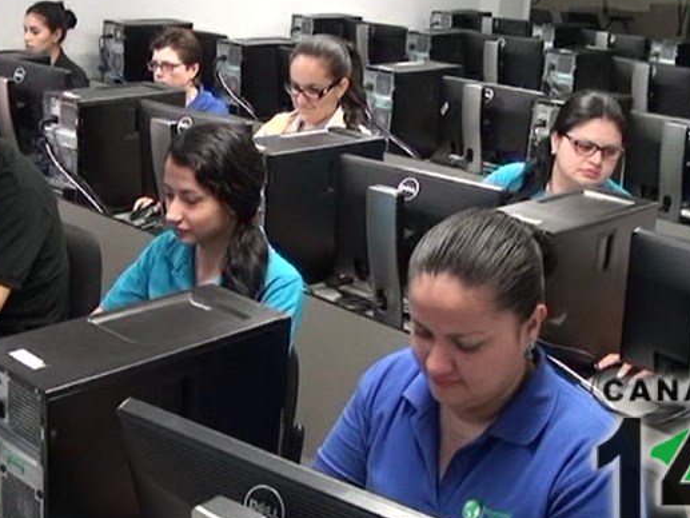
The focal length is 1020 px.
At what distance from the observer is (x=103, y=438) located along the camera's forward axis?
1236 mm

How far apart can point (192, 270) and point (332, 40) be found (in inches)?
63.6

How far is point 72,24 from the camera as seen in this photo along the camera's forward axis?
5.61 meters

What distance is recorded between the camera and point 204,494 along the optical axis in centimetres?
107

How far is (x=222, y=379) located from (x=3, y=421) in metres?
0.29

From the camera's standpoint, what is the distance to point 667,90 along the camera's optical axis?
5276 millimetres

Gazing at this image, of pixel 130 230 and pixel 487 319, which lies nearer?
pixel 487 319

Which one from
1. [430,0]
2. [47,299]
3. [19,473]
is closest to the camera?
[19,473]

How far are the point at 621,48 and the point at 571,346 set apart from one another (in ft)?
18.0

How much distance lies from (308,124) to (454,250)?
2.26 meters

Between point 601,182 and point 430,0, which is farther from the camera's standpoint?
point 430,0

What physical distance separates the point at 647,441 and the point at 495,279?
0.58 metres

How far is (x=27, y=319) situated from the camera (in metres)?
2.15

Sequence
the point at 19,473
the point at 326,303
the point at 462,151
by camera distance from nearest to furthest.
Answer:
the point at 19,473
the point at 326,303
the point at 462,151

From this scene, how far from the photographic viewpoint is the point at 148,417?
3.64 feet

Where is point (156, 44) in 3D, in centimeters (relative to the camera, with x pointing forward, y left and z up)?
(410, 76, 87)

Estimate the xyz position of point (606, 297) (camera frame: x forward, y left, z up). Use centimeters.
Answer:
(220, -55, -8)

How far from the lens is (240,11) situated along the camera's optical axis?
6.90 meters

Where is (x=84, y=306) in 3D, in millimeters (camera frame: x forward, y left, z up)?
(2280, 590, -108)

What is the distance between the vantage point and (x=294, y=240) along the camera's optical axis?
106 inches

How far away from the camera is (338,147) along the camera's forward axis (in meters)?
2.75

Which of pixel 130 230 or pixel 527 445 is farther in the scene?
pixel 130 230

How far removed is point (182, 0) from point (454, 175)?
174 inches
